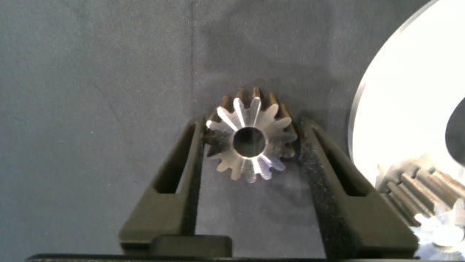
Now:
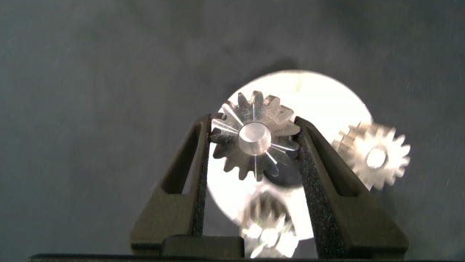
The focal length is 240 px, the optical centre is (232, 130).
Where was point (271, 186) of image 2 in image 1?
[447, 157]
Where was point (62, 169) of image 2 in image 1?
[109, 44]
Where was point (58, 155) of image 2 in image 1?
[108, 16]
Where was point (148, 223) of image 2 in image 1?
on the gripper
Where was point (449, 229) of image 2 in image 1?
out of view
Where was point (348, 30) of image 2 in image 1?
out of view
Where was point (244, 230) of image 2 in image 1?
[417, 217]
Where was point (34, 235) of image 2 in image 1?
[46, 139]
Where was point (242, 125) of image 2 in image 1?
moved
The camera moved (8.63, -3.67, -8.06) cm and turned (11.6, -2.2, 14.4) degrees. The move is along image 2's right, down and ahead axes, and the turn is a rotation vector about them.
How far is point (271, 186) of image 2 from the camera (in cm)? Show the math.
In image 1: (447, 157)
Lens distortion: small
Without the rotation = (447, 157) rotated by (-11.6, 2.2, -14.4) degrees = (475, 149)
Shift in x = 475 - 271 = 204 px
Pixels from centre = 475 - 232 = 243 px
Depth = (focal length * move right - pixels from centre * move ahead) / shift = (240 * 8.63 - 243 * (-8.06)) / 204 = (2071.2 - (-1958.58)) / 204 = 4029.78 / 204 = 19.8 cm
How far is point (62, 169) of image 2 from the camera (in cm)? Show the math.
In image 1: (109, 44)
Lens distortion: small
Without the rotation = (109, 44) rotated by (-11.6, 2.2, -14.4) degrees = (114, 126)
Shift in x = 114 - 62 = 52 px
Pixels from centre = 114 - 232 = -118 px
Depth = (focal length * move right - pixels from centre * move ahead) / shift = (240 * 8.63 - (-118) * (-8.06)) / 52 = (2071.2 - 951.08) / 52 = 1120.12 / 52 = 21.5 cm
